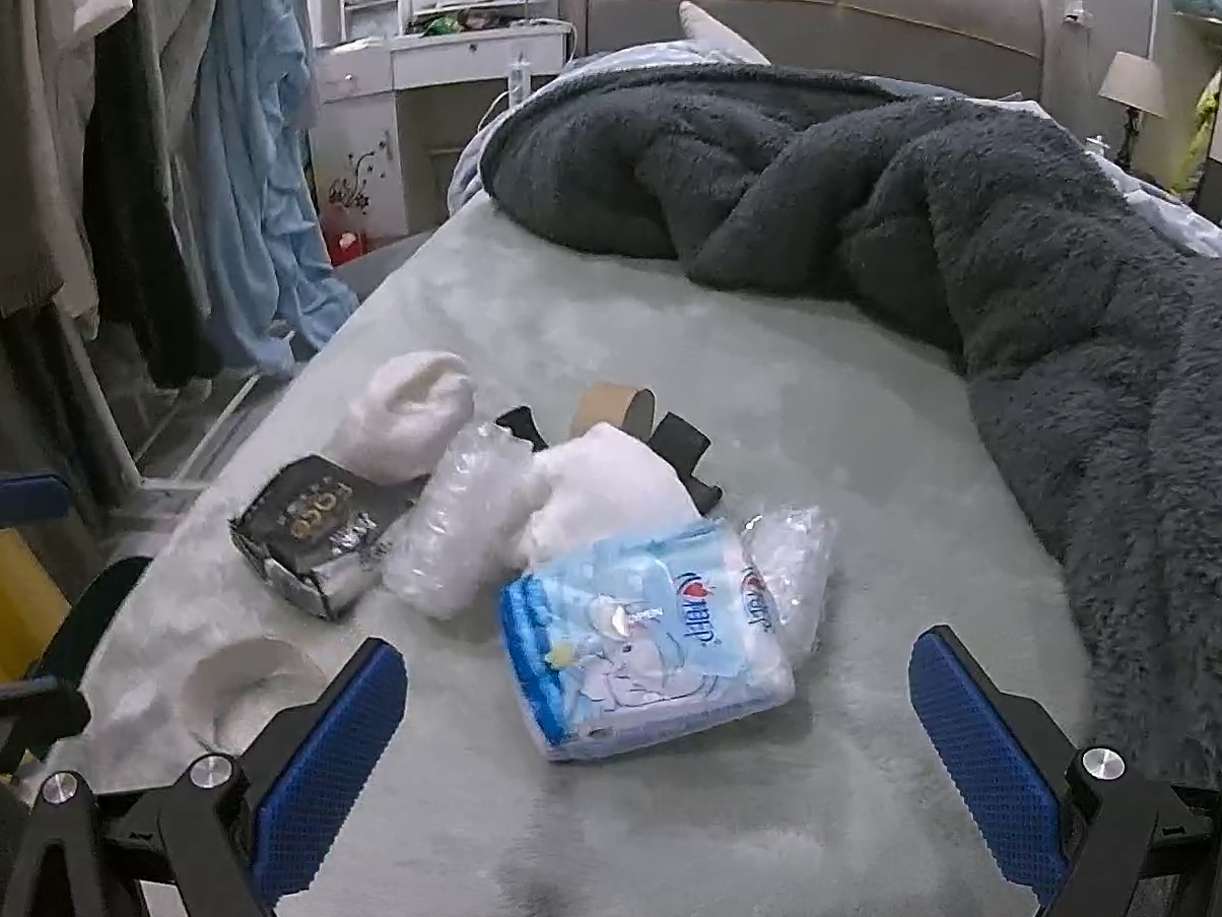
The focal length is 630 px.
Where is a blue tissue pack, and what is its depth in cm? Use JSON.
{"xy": [633, 640], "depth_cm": 16.5}
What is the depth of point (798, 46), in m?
1.464
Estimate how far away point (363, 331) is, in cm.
40.7
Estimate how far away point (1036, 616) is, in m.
0.206
